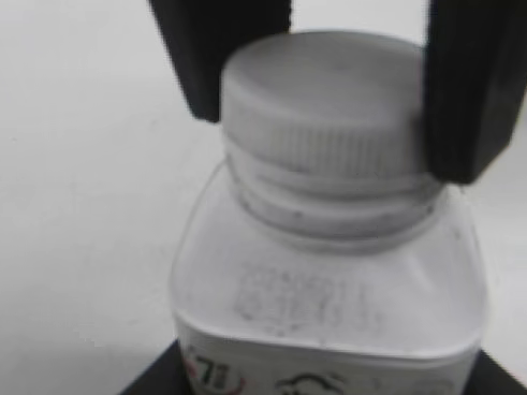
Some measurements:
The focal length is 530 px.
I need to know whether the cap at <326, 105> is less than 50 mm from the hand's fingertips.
no

